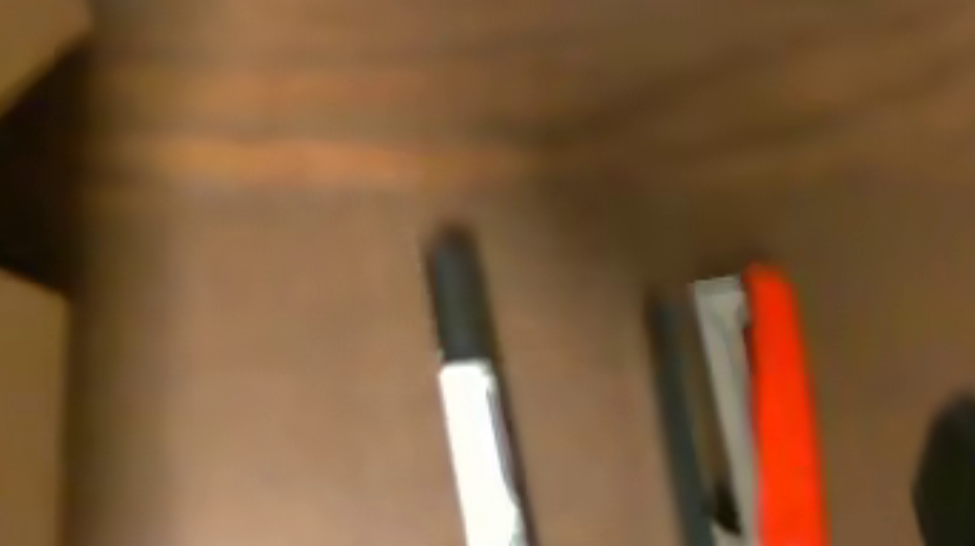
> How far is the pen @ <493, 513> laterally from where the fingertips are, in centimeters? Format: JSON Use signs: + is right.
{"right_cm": 2.2}
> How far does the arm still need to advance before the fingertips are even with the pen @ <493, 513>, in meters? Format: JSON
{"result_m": 0.122}
